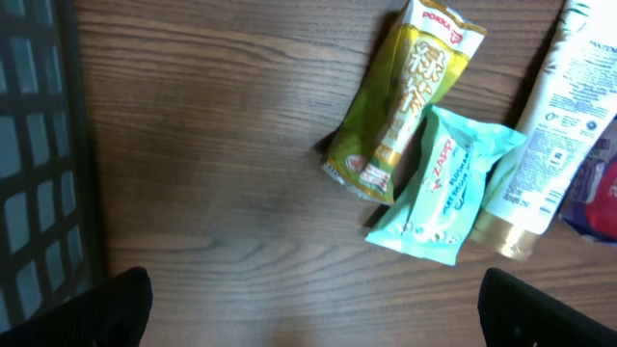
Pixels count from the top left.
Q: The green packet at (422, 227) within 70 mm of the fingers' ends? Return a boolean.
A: False
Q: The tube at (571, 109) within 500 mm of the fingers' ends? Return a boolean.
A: True
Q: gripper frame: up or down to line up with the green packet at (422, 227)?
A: Down
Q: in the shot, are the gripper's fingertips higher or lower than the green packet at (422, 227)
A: Lower
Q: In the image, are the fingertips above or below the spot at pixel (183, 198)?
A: Below
